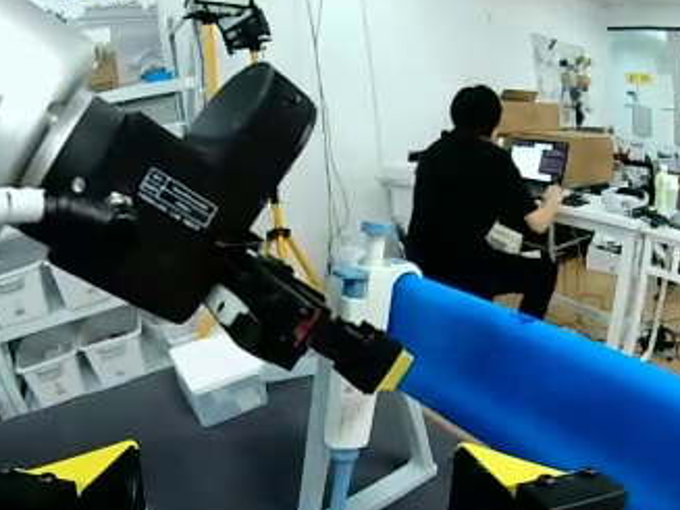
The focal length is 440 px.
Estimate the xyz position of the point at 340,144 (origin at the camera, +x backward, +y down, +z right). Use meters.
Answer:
(-2.701, -0.693, 0.007)

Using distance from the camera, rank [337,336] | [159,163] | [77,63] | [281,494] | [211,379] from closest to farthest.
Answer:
1. [77,63]
2. [159,163]
3. [337,336]
4. [281,494]
5. [211,379]

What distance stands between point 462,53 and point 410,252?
2266 millimetres

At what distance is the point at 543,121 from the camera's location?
336.4 centimetres

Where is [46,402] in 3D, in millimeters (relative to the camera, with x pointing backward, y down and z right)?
(-1583, 650, -1325)

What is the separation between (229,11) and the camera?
154.9 centimetres

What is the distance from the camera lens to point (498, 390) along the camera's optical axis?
199 mm

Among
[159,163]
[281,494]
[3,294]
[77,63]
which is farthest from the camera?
[3,294]

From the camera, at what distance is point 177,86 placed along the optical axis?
1610 mm

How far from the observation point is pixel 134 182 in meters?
0.139

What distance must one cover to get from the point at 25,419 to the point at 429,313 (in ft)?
2.192

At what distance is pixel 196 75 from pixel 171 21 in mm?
619

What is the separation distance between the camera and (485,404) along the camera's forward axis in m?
0.204

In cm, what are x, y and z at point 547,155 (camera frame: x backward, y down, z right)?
(-190.7, -49.2, 100.1)

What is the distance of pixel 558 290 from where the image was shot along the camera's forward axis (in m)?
2.664

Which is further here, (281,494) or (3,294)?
(3,294)

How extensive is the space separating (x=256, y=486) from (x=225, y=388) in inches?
5.84

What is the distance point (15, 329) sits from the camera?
1.427m

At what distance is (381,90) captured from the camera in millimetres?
2801

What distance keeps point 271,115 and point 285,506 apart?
1.284ft

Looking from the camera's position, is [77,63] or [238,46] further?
[238,46]

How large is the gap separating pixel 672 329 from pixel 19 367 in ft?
11.232

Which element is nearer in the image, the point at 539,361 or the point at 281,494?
the point at 539,361
